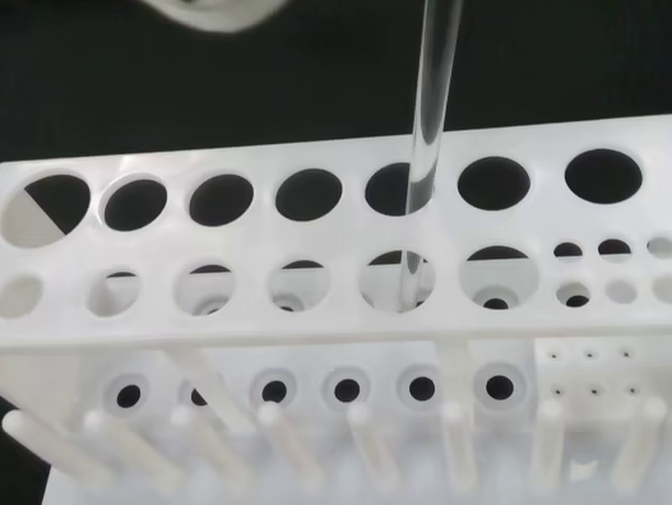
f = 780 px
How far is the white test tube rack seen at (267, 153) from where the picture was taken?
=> 25.3 centimetres
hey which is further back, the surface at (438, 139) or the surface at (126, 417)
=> the surface at (126, 417)
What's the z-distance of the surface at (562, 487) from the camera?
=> 26.1 centimetres
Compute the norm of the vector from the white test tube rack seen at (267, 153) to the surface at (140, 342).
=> 7.2 centimetres
